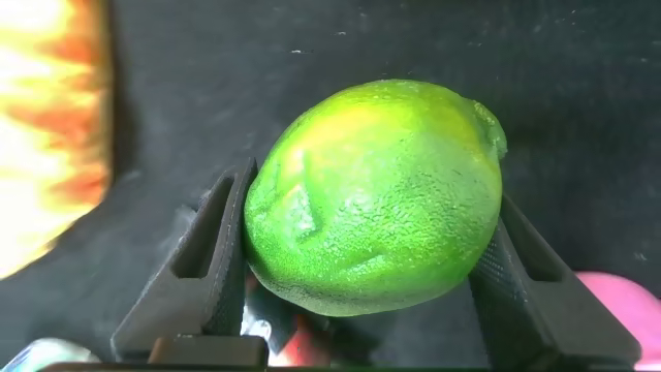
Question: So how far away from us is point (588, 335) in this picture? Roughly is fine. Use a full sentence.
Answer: The camera sees point (588, 335) at a depth of 3 in.

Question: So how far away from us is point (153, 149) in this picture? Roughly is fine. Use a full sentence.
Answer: The camera sees point (153, 149) at a depth of 6 in.

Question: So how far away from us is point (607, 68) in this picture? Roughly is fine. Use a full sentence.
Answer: The camera sees point (607, 68) at a depth of 5 in.

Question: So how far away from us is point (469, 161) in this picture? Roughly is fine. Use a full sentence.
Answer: The camera sees point (469, 161) at a depth of 3 in.

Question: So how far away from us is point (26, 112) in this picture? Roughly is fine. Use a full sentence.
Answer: The camera sees point (26, 112) at a depth of 5 in.

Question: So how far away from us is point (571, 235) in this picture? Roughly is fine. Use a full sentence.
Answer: The camera sees point (571, 235) at a depth of 6 in.

